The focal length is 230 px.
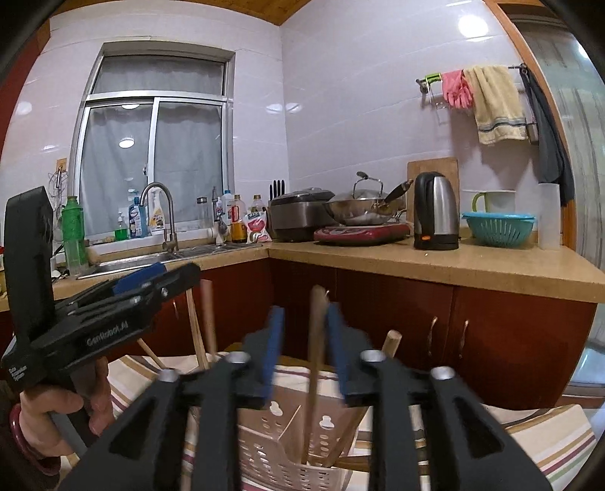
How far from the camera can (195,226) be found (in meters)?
1.397

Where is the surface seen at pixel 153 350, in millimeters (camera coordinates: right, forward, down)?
(-532, 637, 369)

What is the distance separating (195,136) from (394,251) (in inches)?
60.56

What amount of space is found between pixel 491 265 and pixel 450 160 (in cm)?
65.7

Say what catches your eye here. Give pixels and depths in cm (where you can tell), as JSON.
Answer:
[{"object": "upright wooden handle", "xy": [316, 363]}, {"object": "tan L-shaped counter", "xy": [492, 265], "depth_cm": 37.7}, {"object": "striped cloth", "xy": [549, 442]}]

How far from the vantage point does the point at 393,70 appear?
926mm

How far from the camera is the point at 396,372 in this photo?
0.065m

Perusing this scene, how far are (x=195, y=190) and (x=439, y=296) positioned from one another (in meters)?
1.532

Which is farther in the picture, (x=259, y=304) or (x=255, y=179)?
(x=255, y=179)

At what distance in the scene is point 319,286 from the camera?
76.0cm

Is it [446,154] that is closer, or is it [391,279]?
[391,279]

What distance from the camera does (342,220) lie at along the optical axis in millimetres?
910

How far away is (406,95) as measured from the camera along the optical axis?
0.921 m

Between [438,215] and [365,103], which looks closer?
[438,215]

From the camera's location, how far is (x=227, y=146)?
1496 millimetres

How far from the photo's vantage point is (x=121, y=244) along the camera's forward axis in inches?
39.47

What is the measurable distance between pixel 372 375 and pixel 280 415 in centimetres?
20.2

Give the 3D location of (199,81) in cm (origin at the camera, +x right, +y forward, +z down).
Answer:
(-82.7, 139.6, -133.8)
